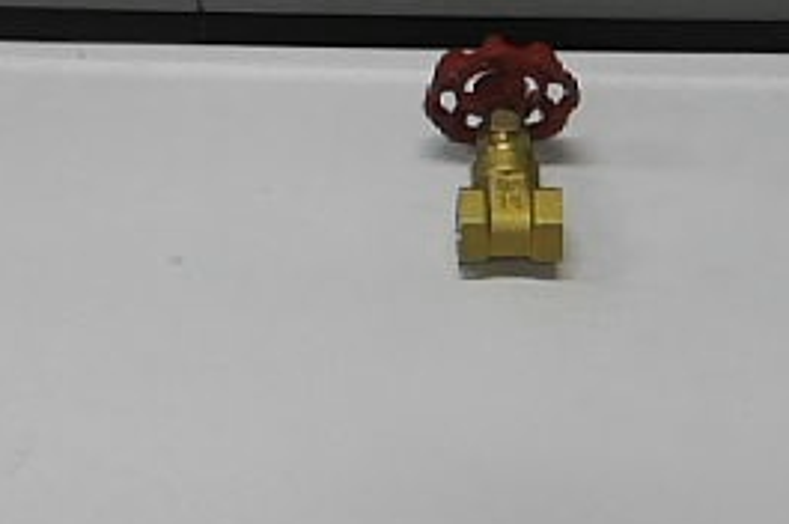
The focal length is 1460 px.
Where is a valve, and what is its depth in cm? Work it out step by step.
Position in the image: (504, 96)
Edges: (503, 40), (503, 266)
Size in pixels = 266 - 40 = 226 px
Physical size ≈ 7.5 cm
Distance from the camera = focal length * physical size / size in pixels = 1460 * 7.5 / 226 = 48.5 cm
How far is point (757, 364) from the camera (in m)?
0.454
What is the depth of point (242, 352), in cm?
44.4
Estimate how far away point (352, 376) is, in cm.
44.1
